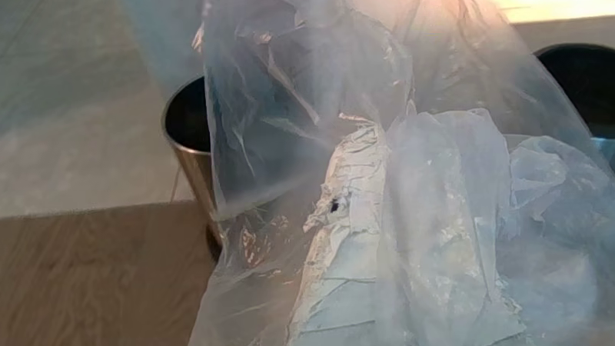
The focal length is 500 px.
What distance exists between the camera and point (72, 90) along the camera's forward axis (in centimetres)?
133.6

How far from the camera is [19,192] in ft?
3.59

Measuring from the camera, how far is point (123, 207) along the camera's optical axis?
1.03 m

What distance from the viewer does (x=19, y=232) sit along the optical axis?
1018 millimetres

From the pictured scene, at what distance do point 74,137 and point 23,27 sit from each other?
63.5cm

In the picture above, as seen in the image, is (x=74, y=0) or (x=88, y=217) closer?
(x=88, y=217)

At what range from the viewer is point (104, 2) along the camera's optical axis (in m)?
1.65

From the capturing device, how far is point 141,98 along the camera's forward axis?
1.28 m

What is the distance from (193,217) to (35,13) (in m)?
1.11

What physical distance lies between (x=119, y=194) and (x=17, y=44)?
2.567 ft

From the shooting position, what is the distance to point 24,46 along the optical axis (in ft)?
4.99

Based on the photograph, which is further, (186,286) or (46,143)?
(46,143)

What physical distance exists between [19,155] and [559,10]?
143.9 centimetres

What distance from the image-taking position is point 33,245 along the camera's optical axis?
3.255 feet

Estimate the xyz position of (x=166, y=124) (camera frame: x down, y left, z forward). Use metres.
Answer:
(-0.069, 0.201, 0.729)

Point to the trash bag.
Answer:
[404, 124]

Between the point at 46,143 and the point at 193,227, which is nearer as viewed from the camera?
the point at 193,227

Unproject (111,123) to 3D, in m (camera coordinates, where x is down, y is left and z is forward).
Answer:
(-0.117, 0.464, 1.220)
